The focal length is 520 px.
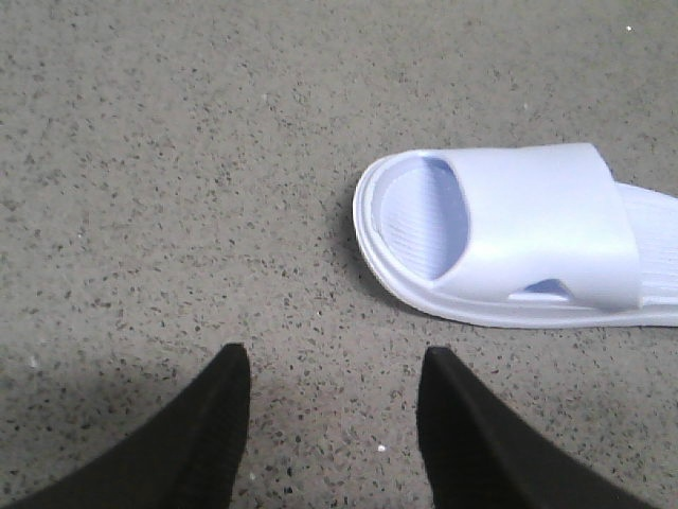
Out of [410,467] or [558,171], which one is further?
[558,171]

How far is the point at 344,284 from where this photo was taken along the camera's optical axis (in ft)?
0.82

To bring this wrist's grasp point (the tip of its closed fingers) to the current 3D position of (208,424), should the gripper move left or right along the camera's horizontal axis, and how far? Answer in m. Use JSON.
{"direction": "left", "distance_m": 0.020}

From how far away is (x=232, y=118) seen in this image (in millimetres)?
282

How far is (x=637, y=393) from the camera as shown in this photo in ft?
0.88

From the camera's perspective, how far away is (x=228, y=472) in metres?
0.10

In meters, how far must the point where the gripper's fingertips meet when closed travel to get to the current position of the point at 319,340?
0.12

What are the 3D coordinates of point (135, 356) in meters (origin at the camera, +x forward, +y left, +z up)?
(0.205, 0.080, -0.048)

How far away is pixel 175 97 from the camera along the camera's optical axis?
278mm

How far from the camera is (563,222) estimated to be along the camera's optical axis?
0.796ft

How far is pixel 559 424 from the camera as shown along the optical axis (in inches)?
9.72

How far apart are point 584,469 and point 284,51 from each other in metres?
0.30

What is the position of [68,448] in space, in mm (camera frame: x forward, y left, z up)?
(184, 94, -75)

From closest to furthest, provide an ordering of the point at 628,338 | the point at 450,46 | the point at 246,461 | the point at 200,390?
the point at 200,390 < the point at 246,461 < the point at 628,338 < the point at 450,46

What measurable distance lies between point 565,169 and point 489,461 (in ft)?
0.72

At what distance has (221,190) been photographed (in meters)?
0.26

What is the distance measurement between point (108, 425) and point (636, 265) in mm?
231

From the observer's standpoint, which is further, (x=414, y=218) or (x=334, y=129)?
(x=334, y=129)

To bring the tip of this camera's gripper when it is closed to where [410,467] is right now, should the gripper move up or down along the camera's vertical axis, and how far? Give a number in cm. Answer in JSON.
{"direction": "down", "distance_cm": 6.3}

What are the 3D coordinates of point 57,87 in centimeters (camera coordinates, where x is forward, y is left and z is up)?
(25.9, 13.8, 7.2)

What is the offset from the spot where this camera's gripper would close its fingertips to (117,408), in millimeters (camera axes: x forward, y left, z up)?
(78, 82, -31)

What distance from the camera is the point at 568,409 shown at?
0.25 m

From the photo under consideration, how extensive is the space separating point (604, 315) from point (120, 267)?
0.755 ft

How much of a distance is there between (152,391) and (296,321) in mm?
65

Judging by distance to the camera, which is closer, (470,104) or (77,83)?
(77,83)

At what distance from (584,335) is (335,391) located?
0.469 ft

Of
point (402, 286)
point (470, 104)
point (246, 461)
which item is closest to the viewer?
point (246, 461)
